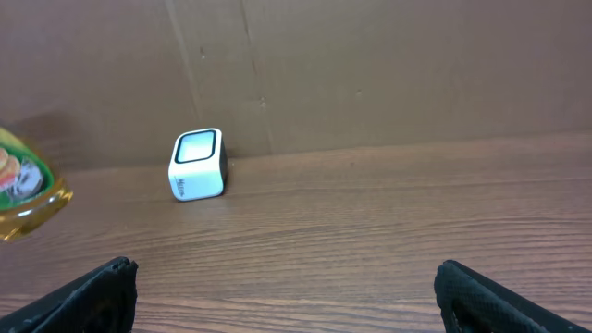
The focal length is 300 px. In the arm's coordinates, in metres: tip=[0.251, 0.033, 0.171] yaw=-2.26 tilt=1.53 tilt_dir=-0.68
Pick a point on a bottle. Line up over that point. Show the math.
Bottle: at (35, 193)
Spot straight below the gripper: below the picture
Gap right in the picture ≈ -0.210 m
Gap up in the picture ≈ 0.129 m
Picture right, in the arm's axes = (cos(yaw), sin(yaw)) = (cos(-2.26), sin(-2.26)) = (-0.636, -0.772)
Picture up, in the arm's axes = (-sin(yaw), cos(yaw)) = (0.772, -0.636)
Move = gap right × picture right + gap up × picture up = -0.210 × (-0.636, -0.772) + 0.129 × (0.772, -0.636) = (0.233, 0.080) m
Target = tip + move = (0.251, 0.033) + (0.233, 0.080) = (0.484, 0.113) m
Distance to move = √(0.233² + 0.080²) = 0.246 m
Already lined up (within 0.02 m)? 0.246 ≥ 0.02, so no
